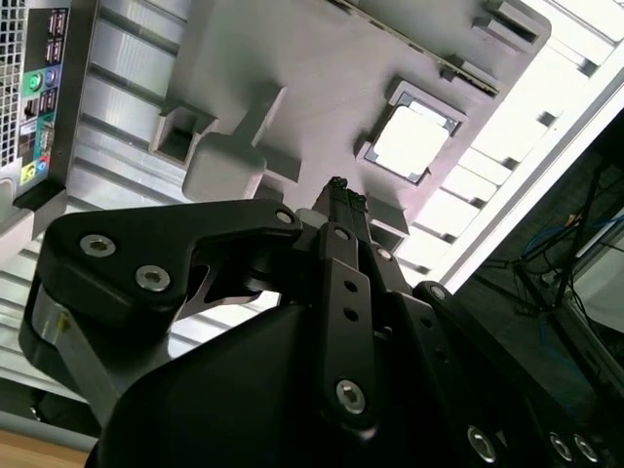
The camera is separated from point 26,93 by 239 millimetres.
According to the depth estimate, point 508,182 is 313 millimetres from the camera.
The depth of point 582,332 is 1013 millimetres.
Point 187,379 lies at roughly 60 millimetres from the camera.
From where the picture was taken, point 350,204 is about 156 millimetres away.
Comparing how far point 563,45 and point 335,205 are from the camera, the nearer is point 335,205.
